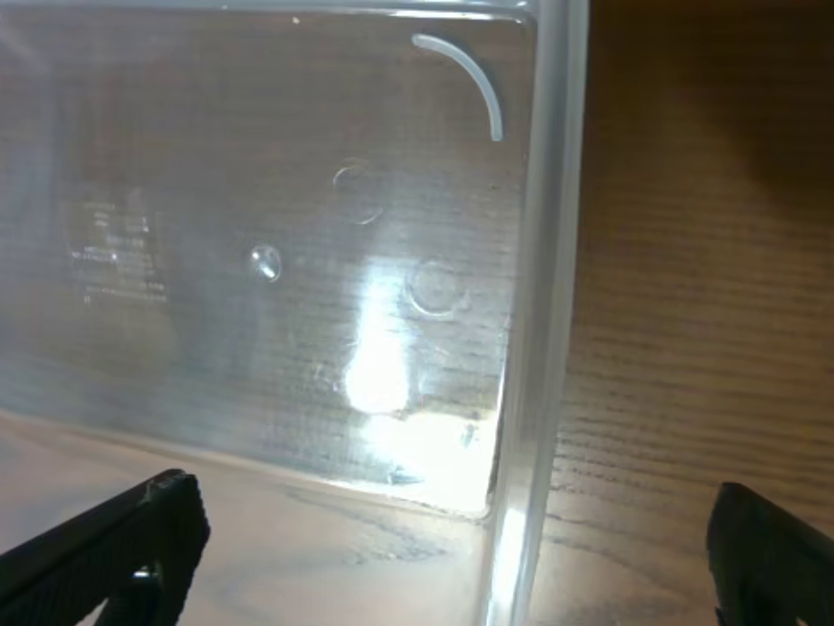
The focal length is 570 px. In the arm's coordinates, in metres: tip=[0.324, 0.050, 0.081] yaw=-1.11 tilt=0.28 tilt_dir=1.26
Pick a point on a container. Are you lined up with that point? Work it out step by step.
Container: pixel (235, 200)
Where the gripper would land: (508, 355)
Offset right in the image: about -0.094 m
Offset up in the image: about 0.049 m
Image right, in the arm's axes = (cos(yaw), sin(yaw)) = (cos(-1.11), sin(-1.11)) = (0.445, -0.896)
Image up, in the arm's axes = (-sin(yaw), cos(yaw)) = (0.896, 0.445)
Move = offset right * image right + offset up * image up = -0.094 * (0.445, -0.896) + 0.049 * (0.896, 0.445) = (0.002, 0.106) m
Goal = tip + move = (0.324, 0.050) + (0.002, 0.106) = (0.326, 0.156) m
Length of the move = sqrt(0.002^2 + 0.106^2) = 0.106 m
Lined up (within 0.02 m)? 0.106 >= 0.02, so no
